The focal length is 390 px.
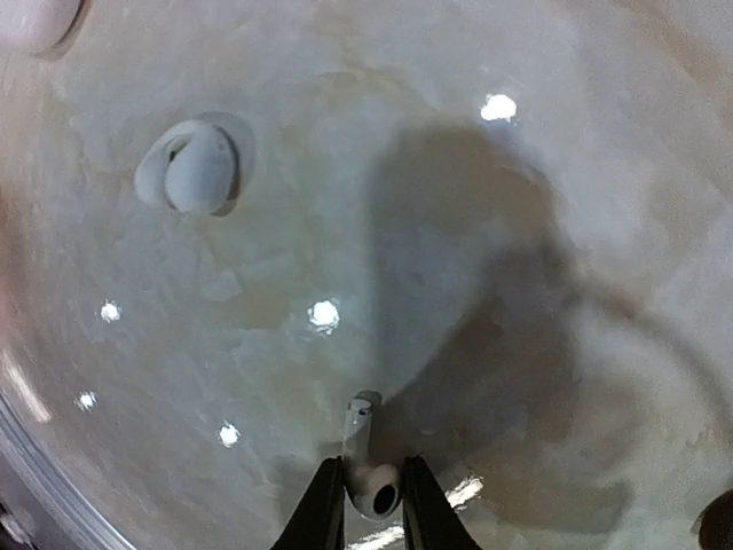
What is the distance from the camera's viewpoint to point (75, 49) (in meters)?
0.093

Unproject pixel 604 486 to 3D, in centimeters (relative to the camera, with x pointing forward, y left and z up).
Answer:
(8.1, -6.3, -5.7)

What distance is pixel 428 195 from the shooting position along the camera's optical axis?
0.076 meters

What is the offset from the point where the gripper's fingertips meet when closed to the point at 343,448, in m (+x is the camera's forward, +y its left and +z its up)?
(0.005, 0.008, 0.005)

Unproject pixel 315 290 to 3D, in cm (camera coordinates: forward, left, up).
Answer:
(8.8, 1.2, -0.4)

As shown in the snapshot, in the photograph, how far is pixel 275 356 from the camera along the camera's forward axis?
9.6 centimetres

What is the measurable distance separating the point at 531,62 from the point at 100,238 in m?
0.130

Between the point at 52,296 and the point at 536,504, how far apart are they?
188mm

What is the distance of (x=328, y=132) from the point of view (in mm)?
79

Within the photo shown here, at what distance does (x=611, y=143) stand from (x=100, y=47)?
143 millimetres

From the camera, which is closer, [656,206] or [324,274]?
[656,206]

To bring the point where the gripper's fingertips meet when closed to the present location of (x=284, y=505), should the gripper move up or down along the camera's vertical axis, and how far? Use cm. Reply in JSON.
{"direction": "down", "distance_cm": 2.5}

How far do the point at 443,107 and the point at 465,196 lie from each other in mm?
18

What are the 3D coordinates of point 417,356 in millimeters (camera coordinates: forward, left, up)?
(86, -11, -19)

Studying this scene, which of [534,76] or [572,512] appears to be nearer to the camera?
[534,76]

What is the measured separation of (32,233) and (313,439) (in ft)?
0.459

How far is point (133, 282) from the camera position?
106 mm

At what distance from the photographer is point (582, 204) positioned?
6.8 cm

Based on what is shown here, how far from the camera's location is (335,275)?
0.086 metres

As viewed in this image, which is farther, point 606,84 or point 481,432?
point 481,432

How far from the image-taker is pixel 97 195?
0.102 m

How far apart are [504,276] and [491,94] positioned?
3.6cm

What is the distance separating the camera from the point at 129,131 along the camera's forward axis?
9.3 centimetres

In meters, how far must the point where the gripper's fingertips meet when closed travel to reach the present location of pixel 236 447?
0.046

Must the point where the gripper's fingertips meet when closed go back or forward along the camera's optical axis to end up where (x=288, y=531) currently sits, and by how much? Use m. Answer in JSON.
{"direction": "back", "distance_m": 0.033}
